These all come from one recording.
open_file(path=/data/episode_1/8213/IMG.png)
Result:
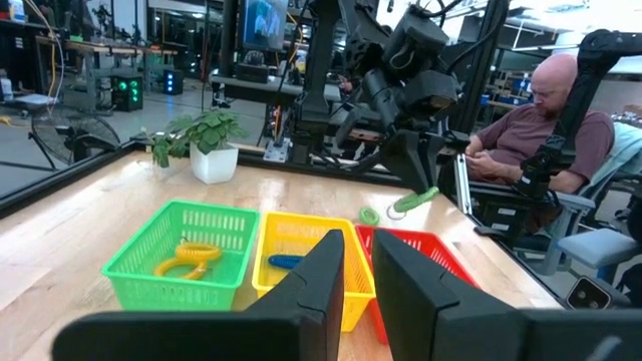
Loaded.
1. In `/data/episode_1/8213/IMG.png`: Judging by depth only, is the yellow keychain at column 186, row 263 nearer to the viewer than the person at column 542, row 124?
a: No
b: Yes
b
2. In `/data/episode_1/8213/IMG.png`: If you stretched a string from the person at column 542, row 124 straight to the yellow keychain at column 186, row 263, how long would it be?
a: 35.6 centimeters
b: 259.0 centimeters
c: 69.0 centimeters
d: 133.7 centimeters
d
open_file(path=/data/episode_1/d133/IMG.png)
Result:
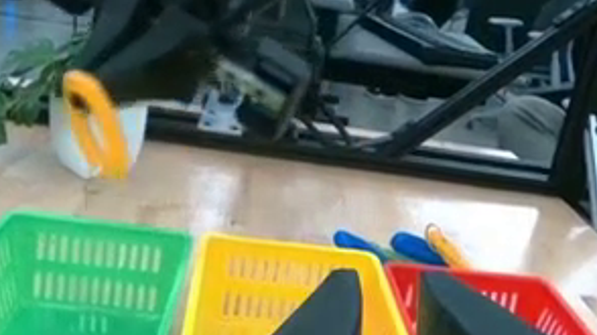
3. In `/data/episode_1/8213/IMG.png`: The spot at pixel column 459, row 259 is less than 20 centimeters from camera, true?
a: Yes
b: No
b
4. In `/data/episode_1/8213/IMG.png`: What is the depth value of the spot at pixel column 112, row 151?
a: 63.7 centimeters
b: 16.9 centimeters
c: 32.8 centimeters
a
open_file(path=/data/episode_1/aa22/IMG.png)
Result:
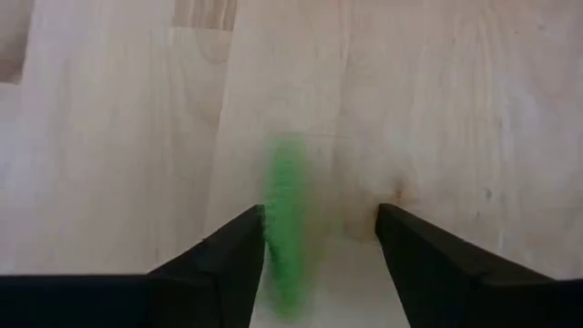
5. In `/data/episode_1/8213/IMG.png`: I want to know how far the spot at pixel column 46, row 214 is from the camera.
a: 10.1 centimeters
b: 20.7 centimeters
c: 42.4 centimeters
c
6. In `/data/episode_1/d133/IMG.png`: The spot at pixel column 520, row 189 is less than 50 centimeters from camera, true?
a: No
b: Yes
a
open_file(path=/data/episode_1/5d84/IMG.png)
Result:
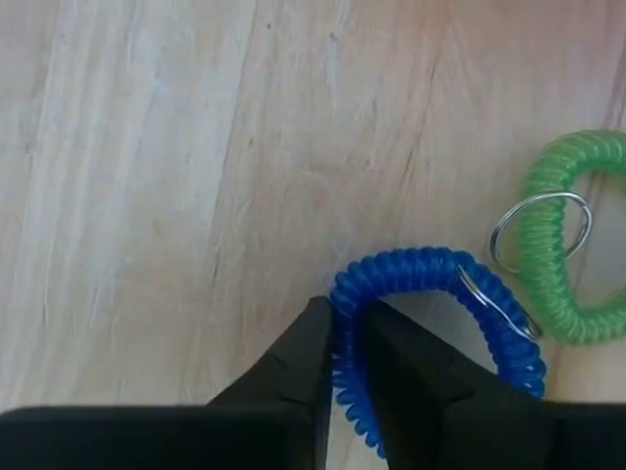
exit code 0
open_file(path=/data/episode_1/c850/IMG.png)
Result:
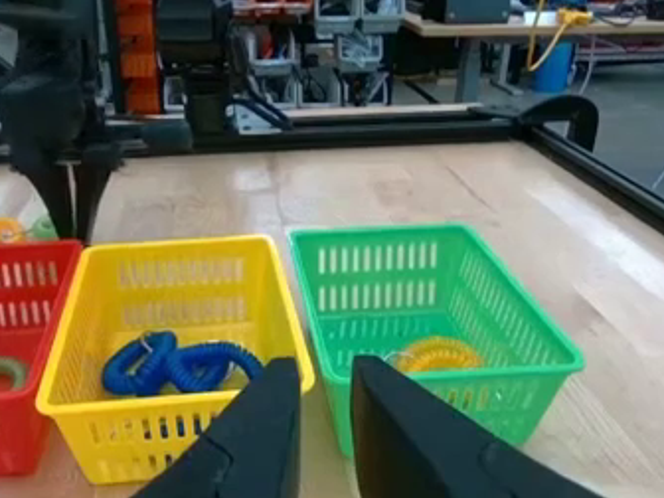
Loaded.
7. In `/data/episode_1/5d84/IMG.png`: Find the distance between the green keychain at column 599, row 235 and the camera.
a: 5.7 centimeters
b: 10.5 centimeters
b
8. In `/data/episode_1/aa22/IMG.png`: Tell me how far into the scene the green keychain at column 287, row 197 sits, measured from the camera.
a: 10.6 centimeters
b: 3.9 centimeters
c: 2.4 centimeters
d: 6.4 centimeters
a
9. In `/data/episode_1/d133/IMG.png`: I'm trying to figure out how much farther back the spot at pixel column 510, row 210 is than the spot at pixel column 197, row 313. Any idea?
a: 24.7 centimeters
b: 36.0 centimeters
b
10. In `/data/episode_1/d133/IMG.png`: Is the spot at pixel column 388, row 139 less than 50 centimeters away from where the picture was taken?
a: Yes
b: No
b
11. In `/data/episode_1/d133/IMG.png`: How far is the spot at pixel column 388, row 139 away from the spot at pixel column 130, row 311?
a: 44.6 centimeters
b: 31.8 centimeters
a
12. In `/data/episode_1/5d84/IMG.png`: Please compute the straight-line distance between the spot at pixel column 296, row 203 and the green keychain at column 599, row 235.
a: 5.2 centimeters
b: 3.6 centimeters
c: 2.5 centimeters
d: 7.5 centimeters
d
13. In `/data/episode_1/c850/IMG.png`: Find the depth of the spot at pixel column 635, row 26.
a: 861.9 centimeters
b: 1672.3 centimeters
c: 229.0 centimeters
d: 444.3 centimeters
c
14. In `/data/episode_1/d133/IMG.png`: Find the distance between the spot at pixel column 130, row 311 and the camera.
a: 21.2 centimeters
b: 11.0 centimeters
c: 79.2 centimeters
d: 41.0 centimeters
d
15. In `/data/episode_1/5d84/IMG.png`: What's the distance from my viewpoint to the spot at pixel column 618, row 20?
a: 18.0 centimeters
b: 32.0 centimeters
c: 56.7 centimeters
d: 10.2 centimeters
d
